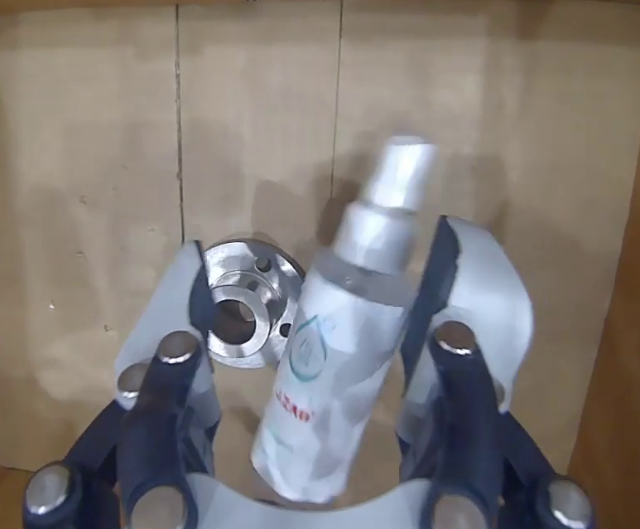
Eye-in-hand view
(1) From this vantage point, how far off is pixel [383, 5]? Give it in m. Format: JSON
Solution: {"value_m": 0.135}
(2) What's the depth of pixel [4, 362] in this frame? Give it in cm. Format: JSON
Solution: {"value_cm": 19.0}
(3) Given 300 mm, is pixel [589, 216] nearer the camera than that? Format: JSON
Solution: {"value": true}
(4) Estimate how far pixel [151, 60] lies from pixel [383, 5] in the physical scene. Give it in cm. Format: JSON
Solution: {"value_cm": 9.0}
